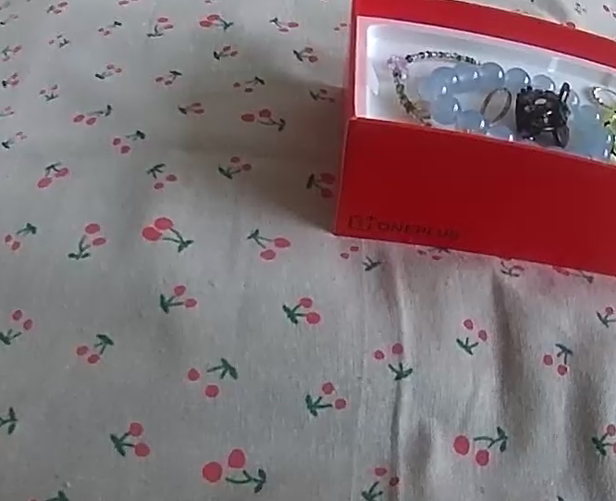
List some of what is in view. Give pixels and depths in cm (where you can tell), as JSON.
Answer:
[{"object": "red box", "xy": [531, 214], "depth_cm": 19.1}, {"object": "pale blue bead bracelet", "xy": [463, 89]}]

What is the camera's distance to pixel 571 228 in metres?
0.19

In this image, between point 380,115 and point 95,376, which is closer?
point 95,376

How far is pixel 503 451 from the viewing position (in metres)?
0.16

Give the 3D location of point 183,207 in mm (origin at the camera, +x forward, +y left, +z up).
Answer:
(206, 45, 16)

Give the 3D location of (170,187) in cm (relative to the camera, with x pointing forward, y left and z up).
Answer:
(21.2, 5.2, 2.5)

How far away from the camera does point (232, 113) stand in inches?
9.61

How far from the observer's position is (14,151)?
0.23m

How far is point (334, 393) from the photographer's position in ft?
0.55

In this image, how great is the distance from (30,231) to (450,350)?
0.16m

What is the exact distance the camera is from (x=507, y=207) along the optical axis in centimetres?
19.0

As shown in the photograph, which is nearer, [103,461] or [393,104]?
[103,461]

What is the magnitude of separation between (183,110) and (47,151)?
0.205 feet

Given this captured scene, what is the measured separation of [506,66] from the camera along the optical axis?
0.751ft

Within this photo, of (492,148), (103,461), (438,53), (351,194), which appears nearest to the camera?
(103,461)

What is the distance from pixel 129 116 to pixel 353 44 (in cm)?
10.8

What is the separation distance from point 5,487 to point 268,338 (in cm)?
9.5

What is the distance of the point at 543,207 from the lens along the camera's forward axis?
0.19 metres
